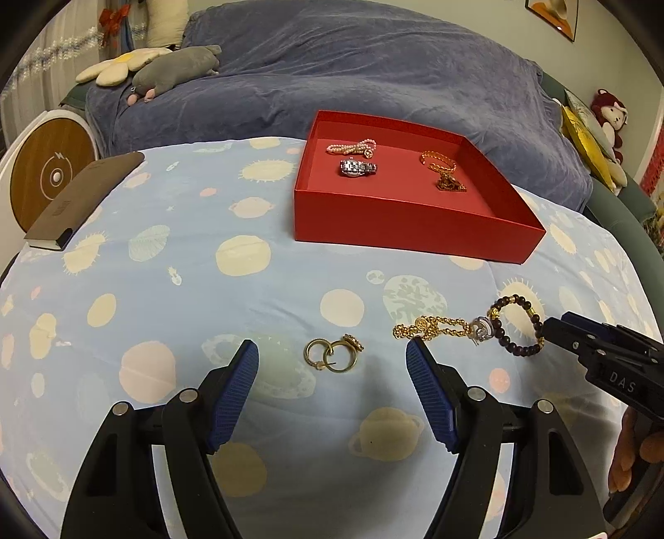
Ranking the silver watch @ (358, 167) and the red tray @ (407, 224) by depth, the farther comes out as the silver watch.
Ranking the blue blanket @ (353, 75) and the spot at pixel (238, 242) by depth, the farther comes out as the blue blanket @ (353, 75).
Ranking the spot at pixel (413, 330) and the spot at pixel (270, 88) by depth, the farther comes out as the spot at pixel (270, 88).
